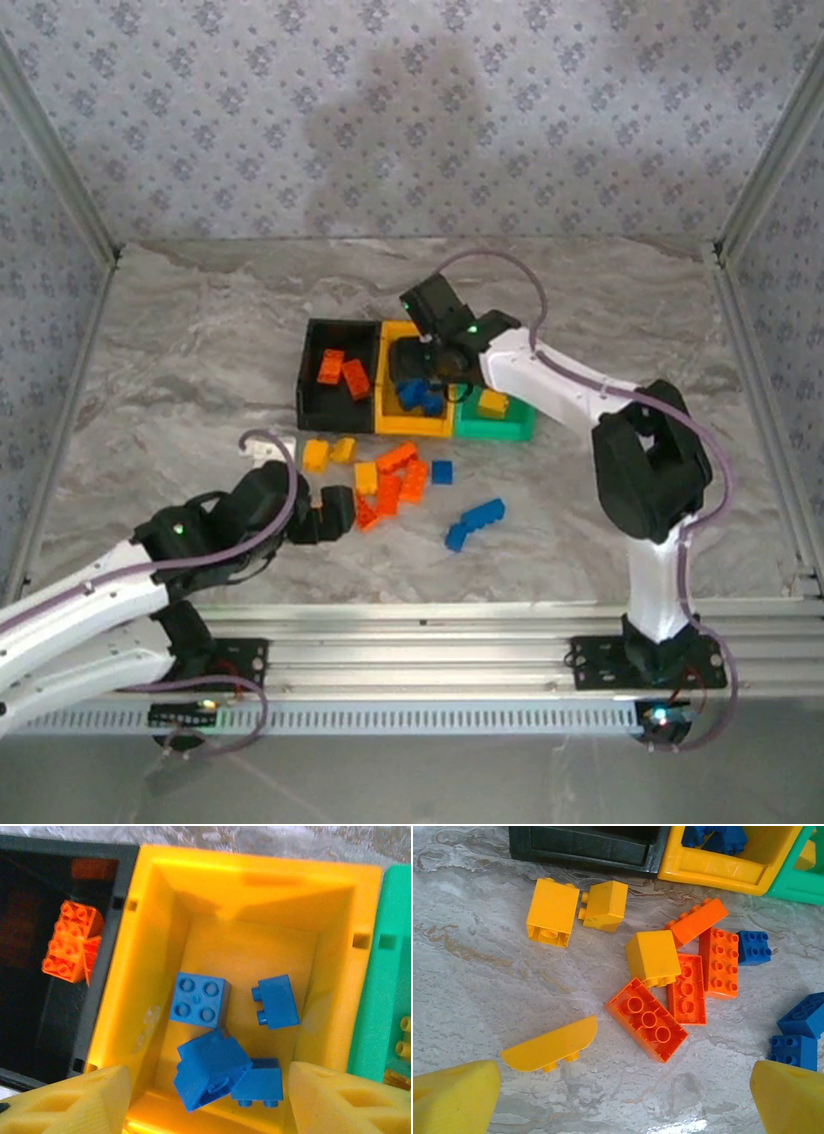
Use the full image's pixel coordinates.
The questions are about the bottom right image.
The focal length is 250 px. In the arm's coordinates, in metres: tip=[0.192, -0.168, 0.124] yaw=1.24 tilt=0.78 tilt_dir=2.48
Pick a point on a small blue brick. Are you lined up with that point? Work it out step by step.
Small blue brick: at (753, 946)
Spot straight below the gripper: (580, 1063)
Error right in the image ≈ 0.158 m
Error up in the image ≈ 0.107 m
Image right, in the arm's axes = (cos(yaw), sin(yaw)) = (cos(1.24), sin(1.24)) = (0.325, 0.946)
Image up, in the arm's axes = (-sin(yaw), cos(yaw)) = (-0.946, 0.325)
Move = error right * image right + error up * image up = 0.158 * (0.325, 0.946) + 0.107 * (-0.946, 0.325) = (-0.050, 0.184) m
Goal = tip + move = (0.192, -0.168) + (-0.050, 0.184) = (0.142, 0.016) m
Distance to move = sqrt((-0.050)^2 + 0.184^2) = 0.191 m
Lined up (within 0.02 m)? 0.191 >= 0.02, so no
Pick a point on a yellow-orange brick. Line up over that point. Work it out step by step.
Yellow-orange brick: at (654, 957)
Spot straight below the gripper: (580, 1063)
Error right in the image ≈ 0.049 m
Error up in the image ≈ 0.080 m
Image right, in the arm's axes = (cos(yaw), sin(yaw)) = (cos(1.24), sin(1.24)) = (0.325, 0.946)
Image up, in the arm's axes = (-sin(yaw), cos(yaw)) = (-0.946, 0.325)
Move = error right * image right + error up * image up = 0.049 * (0.325, 0.946) + 0.080 * (-0.946, 0.325) = (-0.060, 0.072) m
Goal = tip + move = (0.192, -0.168) + (-0.060, 0.072) = (0.132, -0.096) m
Distance to move = sqrt((-0.060)^2 + 0.072^2) = 0.094 m
Lined up already (within 0.02 m)? 0.094 >= 0.02, so no
